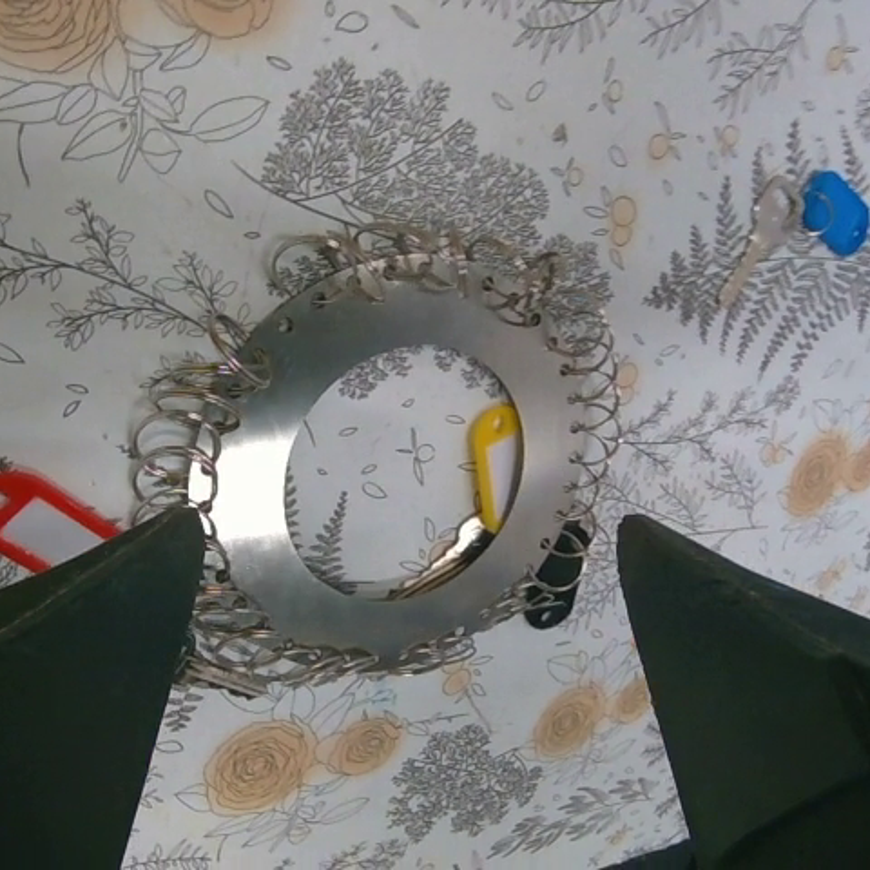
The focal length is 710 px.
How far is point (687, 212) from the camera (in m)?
0.252
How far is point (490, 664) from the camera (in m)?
0.285
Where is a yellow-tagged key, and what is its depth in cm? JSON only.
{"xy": [497, 426], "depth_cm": 24.4}
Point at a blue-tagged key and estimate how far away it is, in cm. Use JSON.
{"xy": [836, 212], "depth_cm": 28.2}
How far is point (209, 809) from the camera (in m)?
0.245
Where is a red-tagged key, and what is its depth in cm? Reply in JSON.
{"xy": [19, 515], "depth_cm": 18.2}
